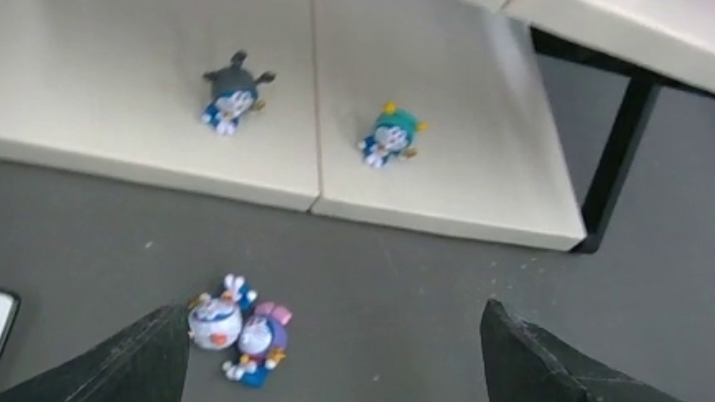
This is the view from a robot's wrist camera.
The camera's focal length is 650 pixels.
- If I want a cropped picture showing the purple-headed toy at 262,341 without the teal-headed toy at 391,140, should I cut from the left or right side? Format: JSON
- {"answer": "right"}
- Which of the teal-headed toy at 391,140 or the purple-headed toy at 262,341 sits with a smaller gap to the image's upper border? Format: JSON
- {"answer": "the teal-headed toy"}
